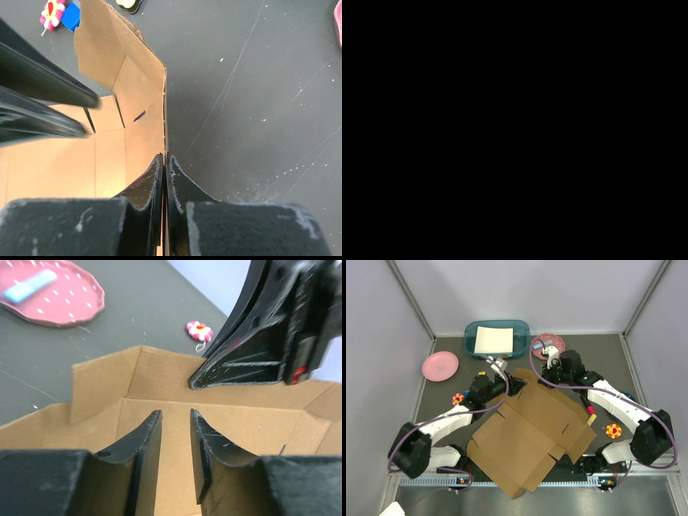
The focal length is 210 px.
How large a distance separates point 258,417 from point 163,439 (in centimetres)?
12.8

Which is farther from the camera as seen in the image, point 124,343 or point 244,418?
point 124,343

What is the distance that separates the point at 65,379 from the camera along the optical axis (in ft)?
1.108

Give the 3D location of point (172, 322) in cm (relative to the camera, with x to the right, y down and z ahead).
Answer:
(-0.2, -16.8, 53.3)

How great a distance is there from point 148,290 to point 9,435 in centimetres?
52.7

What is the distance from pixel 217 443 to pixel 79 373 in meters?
0.107

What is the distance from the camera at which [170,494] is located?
0.268m

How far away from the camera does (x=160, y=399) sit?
0.672ft

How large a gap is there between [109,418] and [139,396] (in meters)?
0.034

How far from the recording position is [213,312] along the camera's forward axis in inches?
25.42

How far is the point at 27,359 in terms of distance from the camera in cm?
32.8

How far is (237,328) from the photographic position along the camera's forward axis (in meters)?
0.169

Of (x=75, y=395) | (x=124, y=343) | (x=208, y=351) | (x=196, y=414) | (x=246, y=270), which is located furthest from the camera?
(x=246, y=270)

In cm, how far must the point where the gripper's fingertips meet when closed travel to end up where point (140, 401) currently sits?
6.1

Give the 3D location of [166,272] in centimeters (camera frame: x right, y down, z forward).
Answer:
(-2.2, -37.2, 66.1)

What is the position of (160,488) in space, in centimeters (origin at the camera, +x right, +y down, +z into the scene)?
(-1.6, 12.4, 25.8)

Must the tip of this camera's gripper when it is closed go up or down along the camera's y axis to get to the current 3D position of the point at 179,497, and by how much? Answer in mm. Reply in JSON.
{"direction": "down", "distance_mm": 127}

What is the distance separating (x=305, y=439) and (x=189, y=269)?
658mm

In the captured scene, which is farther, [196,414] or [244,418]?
[244,418]

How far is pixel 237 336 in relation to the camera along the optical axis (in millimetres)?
161

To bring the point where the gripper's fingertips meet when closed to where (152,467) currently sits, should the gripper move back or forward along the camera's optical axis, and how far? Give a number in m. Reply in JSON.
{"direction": "back", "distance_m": 0.052}

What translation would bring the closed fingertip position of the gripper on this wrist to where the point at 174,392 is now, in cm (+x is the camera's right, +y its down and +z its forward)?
(-0.1, -1.6, 5.3)

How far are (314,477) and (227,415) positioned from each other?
0.725 ft

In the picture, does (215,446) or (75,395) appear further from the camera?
(75,395)

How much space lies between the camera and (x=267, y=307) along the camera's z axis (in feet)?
0.457

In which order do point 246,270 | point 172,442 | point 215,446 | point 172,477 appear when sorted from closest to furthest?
point 215,446 < point 172,442 < point 172,477 < point 246,270

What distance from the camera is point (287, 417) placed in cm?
28.8
